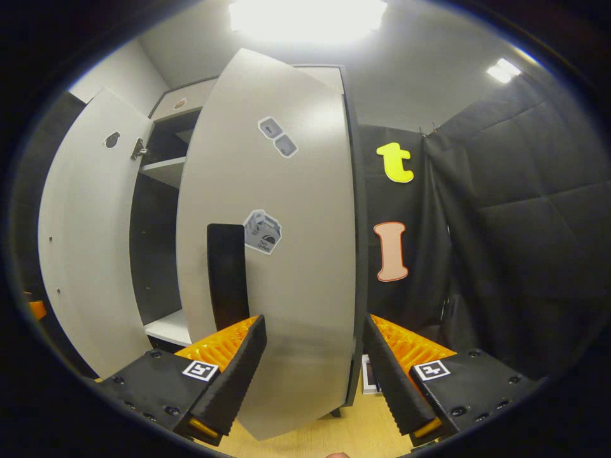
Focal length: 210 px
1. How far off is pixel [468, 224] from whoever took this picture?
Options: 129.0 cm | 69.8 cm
69.8 cm
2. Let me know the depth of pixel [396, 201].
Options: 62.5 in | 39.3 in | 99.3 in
39.3 in
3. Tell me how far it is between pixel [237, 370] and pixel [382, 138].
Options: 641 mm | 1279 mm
1279 mm
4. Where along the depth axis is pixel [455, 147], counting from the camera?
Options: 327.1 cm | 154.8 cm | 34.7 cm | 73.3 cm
73.3 cm
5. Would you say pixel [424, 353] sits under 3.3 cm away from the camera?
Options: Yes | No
No
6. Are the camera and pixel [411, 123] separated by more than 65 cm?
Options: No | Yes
Yes
